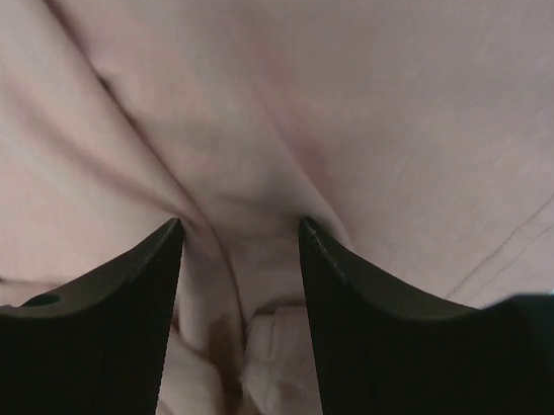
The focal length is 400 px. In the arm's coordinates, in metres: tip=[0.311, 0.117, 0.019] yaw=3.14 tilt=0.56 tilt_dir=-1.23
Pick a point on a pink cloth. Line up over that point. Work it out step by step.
Pink cloth: pixel (235, 81)
Where the gripper would land: (242, 222)
Error right in the image ≈ -0.003 m
Error up in the image ≈ 0.052 m
Image right, in the arm's axes = (cos(yaw), sin(yaw)) = (cos(3.14), sin(3.14)) = (-1.000, 0.002)
Image up, in the arm's axes = (-sin(yaw), cos(yaw)) = (-0.002, -1.000)
Move = error right × image right + error up × image up = -0.003 × (-1.000, 0.002) + 0.052 × (-0.002, -1.000) = (0.003, -0.052) m
New position = tip + move = (0.311, 0.117) + (0.003, -0.052) = (0.314, 0.065) m
Length of the move = √(0.003² + (-0.052)²) = 0.052 m
Lined up already (within 0.02 m)? 0.052 ≥ 0.02, so no
